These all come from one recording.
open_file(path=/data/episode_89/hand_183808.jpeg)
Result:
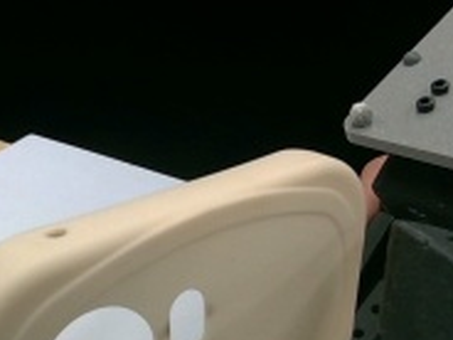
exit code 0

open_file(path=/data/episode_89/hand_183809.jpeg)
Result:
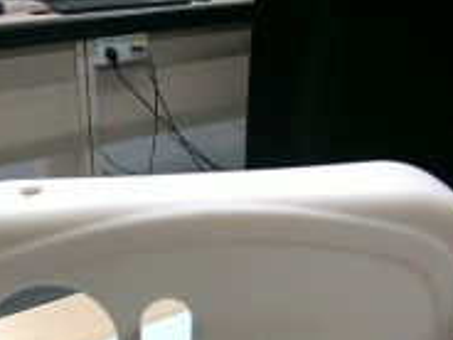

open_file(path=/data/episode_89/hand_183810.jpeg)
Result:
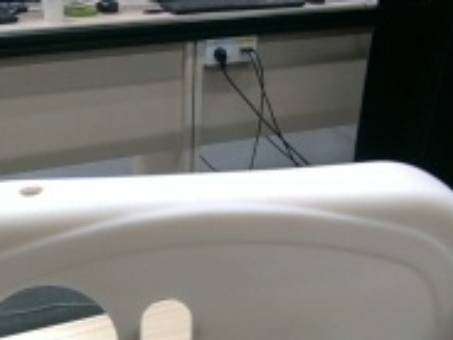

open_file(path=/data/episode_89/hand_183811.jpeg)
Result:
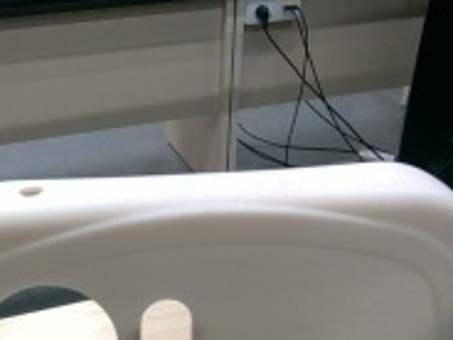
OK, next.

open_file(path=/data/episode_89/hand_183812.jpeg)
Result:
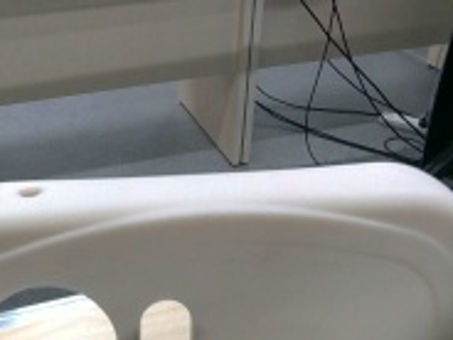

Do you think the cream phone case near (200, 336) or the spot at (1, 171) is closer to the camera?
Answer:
cream phone case near (200, 336)
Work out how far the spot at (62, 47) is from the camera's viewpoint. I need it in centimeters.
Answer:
142.8
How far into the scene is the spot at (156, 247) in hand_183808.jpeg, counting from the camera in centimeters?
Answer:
7.6
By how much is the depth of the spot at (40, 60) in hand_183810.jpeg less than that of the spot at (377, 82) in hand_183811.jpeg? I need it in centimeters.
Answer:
43.0
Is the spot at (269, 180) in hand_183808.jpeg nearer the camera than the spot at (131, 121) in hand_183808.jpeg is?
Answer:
yes
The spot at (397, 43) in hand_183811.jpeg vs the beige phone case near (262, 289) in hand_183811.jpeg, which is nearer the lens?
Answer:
beige phone case near (262, 289) in hand_183811.jpeg
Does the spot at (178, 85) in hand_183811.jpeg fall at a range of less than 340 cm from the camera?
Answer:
yes
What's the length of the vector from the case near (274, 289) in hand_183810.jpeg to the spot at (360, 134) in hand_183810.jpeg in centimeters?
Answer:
144.0
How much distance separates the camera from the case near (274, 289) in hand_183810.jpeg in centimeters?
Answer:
7.5
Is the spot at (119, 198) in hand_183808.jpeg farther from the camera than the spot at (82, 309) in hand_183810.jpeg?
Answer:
no
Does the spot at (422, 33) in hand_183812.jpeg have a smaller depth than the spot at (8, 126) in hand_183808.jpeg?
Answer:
no
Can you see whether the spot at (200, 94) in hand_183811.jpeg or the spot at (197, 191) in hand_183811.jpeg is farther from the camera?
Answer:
spot at (200, 94) in hand_183811.jpeg
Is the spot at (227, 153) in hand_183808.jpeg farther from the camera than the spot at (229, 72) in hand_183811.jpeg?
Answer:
no
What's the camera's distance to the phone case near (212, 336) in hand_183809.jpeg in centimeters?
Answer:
7.6
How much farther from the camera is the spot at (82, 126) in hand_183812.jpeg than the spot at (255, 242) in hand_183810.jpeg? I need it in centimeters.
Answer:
197.0
